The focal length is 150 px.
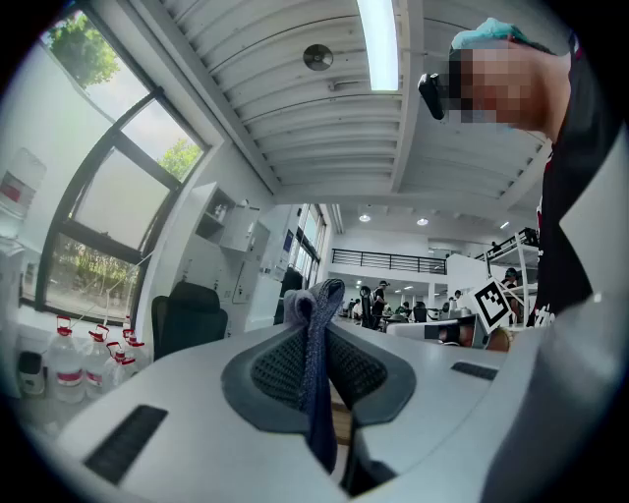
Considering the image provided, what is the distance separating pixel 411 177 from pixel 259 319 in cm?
285.9

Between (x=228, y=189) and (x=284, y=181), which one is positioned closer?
(x=228, y=189)

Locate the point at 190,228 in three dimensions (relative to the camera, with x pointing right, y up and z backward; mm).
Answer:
(-923, 162, -921)

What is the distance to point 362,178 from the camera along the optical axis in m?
2.119

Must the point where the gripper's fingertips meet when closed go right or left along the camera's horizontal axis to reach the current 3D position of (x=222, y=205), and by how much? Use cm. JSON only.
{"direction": "left", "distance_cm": 87.2}

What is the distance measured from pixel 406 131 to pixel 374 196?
102.8 centimetres

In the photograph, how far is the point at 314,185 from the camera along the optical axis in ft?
7.892

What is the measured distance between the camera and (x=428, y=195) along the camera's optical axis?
180.9 cm

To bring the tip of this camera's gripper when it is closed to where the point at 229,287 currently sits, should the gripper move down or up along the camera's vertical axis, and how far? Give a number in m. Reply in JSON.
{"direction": "down", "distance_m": 0.303}

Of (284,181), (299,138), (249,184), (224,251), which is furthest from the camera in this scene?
(284,181)

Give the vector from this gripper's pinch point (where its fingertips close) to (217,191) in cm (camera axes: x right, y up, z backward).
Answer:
(-82.6, 55.6, -98.3)

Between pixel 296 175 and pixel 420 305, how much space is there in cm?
435.1

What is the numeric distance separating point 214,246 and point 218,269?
21.0 centimetres

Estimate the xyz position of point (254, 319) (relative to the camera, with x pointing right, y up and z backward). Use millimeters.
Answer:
(-707, -822, -1597)

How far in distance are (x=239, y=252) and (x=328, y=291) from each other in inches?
58.93

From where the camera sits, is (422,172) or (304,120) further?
(422,172)

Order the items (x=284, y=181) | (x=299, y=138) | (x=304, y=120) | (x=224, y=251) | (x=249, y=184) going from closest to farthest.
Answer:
(x=224, y=251), (x=304, y=120), (x=299, y=138), (x=249, y=184), (x=284, y=181)

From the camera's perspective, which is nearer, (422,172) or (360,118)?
(360,118)

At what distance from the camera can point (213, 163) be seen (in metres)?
1.377

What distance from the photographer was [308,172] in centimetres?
223.9

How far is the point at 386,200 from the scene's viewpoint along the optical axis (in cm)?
207.2

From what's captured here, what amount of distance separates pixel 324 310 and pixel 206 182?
189.9 centimetres

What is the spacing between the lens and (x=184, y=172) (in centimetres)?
129.9

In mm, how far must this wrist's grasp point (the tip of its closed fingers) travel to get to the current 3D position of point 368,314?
2242

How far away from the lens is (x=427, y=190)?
1837 mm

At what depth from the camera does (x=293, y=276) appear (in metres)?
3.577

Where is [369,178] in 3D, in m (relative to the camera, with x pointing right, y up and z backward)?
(0.841, 1.104, -2.087)
